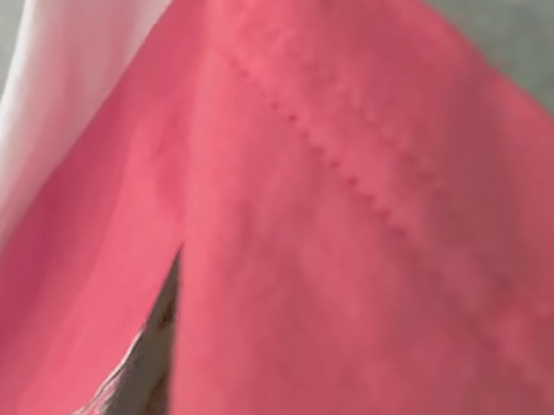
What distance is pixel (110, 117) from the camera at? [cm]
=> 12.3cm
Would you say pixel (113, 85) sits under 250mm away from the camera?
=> yes
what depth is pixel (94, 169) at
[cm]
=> 12.2cm
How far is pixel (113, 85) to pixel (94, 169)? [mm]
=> 17mm
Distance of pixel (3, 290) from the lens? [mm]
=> 124mm
